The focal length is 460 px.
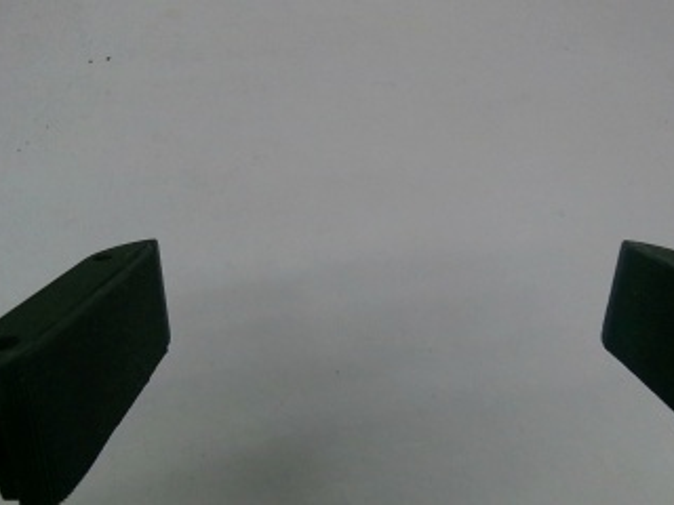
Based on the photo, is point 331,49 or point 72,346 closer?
point 72,346

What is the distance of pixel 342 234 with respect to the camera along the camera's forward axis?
0.179 meters

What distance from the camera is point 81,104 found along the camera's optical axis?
20.7 cm

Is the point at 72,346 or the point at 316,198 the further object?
the point at 316,198

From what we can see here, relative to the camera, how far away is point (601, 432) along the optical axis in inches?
5.67

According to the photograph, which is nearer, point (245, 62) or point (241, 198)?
point (241, 198)

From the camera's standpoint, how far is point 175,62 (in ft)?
0.753

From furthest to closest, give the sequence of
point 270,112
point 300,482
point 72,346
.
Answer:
point 270,112 → point 300,482 → point 72,346

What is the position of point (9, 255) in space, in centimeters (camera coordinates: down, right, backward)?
(0.1, -11.3, -16.2)

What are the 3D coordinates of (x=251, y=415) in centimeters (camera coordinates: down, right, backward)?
(4.9, -2.6, -13.9)

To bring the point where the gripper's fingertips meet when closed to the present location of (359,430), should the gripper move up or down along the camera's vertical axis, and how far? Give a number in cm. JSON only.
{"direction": "down", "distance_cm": 5.2}

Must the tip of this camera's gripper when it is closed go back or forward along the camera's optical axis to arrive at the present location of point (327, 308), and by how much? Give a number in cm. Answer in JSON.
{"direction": "forward", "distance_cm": 5.0}

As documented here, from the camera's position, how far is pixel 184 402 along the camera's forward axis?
0.458 feet

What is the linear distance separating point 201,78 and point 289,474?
0.183 metres

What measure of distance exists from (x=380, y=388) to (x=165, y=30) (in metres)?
0.215

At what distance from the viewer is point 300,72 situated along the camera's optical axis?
23.4cm

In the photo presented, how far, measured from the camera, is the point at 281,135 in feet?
0.680

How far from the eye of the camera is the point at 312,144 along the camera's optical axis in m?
0.205

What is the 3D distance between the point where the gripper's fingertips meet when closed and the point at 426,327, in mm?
57

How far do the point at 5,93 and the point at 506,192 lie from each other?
0.226 metres

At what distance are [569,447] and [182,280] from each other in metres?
0.139

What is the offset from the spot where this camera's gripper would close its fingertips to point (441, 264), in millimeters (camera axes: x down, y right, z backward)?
(2, 26, -64)

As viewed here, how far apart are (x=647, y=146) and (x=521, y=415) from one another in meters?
0.168

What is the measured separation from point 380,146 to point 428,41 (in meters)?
0.097

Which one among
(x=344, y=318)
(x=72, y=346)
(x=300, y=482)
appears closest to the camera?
(x=72, y=346)

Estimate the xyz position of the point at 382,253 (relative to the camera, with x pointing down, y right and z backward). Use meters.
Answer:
(0.000, 0.018, -0.176)

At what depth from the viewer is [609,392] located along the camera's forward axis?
0.152 metres
